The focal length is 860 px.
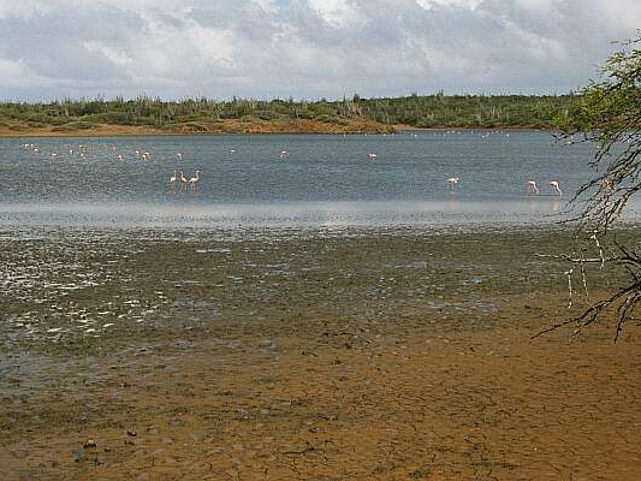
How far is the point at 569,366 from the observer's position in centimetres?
992

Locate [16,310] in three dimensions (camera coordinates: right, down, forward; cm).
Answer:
(-443, 102, 1249)

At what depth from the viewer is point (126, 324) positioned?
38.6 ft

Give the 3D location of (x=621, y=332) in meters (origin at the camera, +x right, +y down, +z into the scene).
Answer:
(3.97, 1.22, 11.30)

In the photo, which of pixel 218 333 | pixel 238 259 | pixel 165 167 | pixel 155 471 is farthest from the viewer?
pixel 165 167

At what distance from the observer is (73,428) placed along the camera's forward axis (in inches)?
313

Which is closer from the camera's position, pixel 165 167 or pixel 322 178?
pixel 322 178

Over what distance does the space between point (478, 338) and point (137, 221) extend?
47.4ft

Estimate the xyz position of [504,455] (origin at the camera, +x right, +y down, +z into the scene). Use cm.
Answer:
(160, 186, 742)

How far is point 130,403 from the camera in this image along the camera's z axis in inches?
340

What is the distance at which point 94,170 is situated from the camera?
47513mm

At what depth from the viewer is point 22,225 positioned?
74.3 ft

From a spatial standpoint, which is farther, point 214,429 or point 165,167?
point 165,167

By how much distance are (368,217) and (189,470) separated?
18.1 metres

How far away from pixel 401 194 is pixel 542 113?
1861cm

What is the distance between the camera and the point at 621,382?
9.30 metres

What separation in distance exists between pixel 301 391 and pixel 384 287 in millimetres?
5325

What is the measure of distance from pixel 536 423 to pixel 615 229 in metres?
15.0

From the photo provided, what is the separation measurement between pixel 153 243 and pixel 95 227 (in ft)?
12.3

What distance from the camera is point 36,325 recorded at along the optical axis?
1170 centimetres

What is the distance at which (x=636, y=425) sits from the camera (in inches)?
318

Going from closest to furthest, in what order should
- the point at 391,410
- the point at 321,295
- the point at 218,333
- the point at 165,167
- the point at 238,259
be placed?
the point at 391,410
the point at 218,333
the point at 321,295
the point at 238,259
the point at 165,167

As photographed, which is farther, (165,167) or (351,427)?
(165,167)
